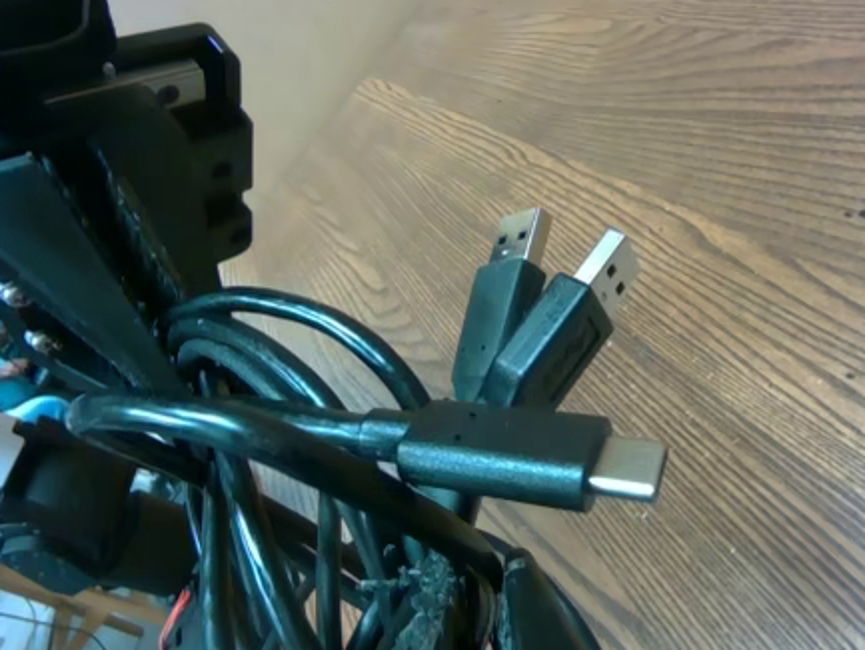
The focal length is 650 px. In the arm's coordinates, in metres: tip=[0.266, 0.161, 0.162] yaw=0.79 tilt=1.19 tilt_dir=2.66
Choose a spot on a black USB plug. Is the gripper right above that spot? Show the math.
Black USB plug: at (562, 335)
Where the gripper would land: below the picture
Error right in the picture ≈ 0.013 m
Error up in the picture ≈ 0.040 m
Picture right, in the arm's axes = (cos(yaw), sin(yaw)) = (cos(0.79), sin(0.79)) = (0.704, 0.710)
Picture up, in the arm's axes = (-sin(yaw), cos(yaw)) = (-0.710, 0.704)
Move = error right × picture right + error up × picture up = 0.013 × (0.704, 0.710) + 0.040 × (-0.710, 0.704) = (-0.019, 0.037) m
New position = tip + move = (0.266, 0.161) + (-0.019, 0.037) = (0.247, 0.198) m
Length of the move = √((-0.019)² + 0.037²) = 0.042 m
Lined up (within 0.02 m)? 0.042 ≥ 0.02, so no
